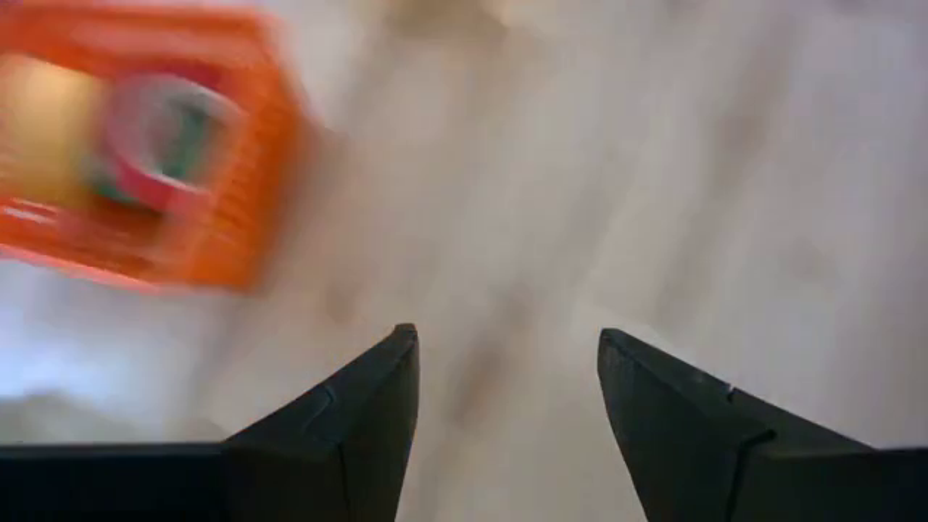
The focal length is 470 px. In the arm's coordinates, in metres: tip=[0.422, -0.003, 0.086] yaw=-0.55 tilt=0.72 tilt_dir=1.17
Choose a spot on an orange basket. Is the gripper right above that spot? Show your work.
Orange basket: at (150, 38)
Going straight down, the gripper lands at: (522, 385)
Offset right in the image ≈ -0.152 m
Offset up in the image ≈ 0.145 m
Image right, in the arm's axes = (cos(yaw), sin(yaw)) = (cos(-0.55), sin(-0.55)) = (0.853, -0.523)
Image up, in the arm's axes = (-sin(yaw), cos(yaw)) = (0.523, 0.853)
Move = offset right × image right + offset up × image up = -0.152 × (0.853, -0.523) + 0.145 × (0.523, 0.853) = (-0.054, 0.203) m
Target = tip + move = (0.422, -0.003) + (-0.054, 0.203) = (0.368, 0.200) m
Distance to move = √((-0.054)² + 0.203²) = 0.210 m
Lined up (within 0.02 m)? 0.210 ≥ 0.02, so no
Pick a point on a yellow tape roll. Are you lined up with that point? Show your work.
Yellow tape roll: at (50, 94)
Going straight down, the gripper lands at: (522, 385)
Offset right in the image ≈ -0.191 m
Offset up in the image ≈ 0.118 m
Image right, in the arm's axes = (cos(yaw), sin(yaw)) = (cos(-0.55), sin(-0.55)) = (0.853, -0.523)
Image up, in the arm's axes = (-sin(yaw), cos(yaw)) = (0.523, 0.853)
Move = offset right × image right + offset up × image up = -0.191 × (0.853, -0.523) + 0.118 × (0.523, 0.853) = (-0.101, 0.201) m
Target = tip + move = (0.422, -0.003) + (-0.101, 0.201) = (0.321, 0.198) m
Distance to move = √((-0.101)² + 0.201²) = 0.225 m
Lined up (within 0.02 m)? 0.225 ≥ 0.02, so no
